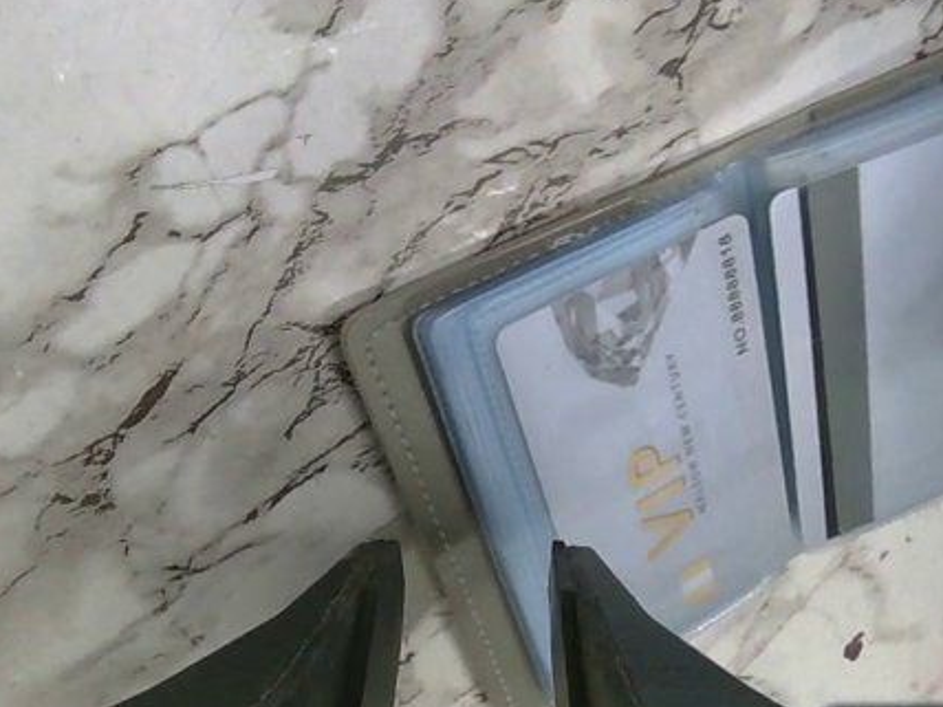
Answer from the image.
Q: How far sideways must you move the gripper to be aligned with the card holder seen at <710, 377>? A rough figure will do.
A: 5cm to the right
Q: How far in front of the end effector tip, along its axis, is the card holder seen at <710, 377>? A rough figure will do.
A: 4cm
